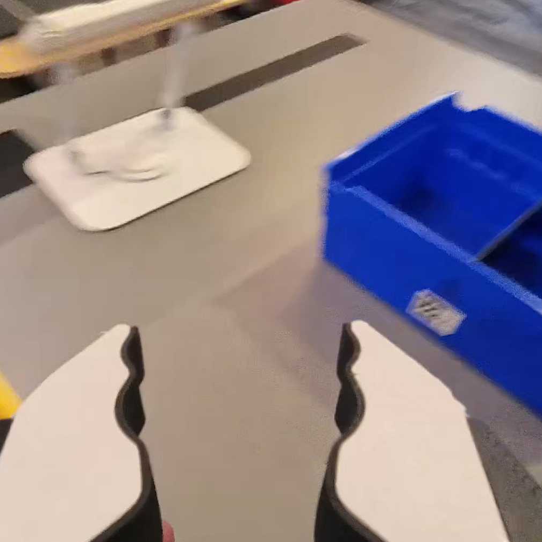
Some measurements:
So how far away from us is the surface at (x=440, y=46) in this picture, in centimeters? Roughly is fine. 86 centimeters
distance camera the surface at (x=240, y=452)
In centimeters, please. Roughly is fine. 31 centimeters
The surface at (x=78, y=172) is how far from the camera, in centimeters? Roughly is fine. 53 centimeters
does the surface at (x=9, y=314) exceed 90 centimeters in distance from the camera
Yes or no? no
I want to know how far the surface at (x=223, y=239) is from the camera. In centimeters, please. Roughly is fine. 48 centimeters
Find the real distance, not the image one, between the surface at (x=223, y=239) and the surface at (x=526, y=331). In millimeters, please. 293 millimeters
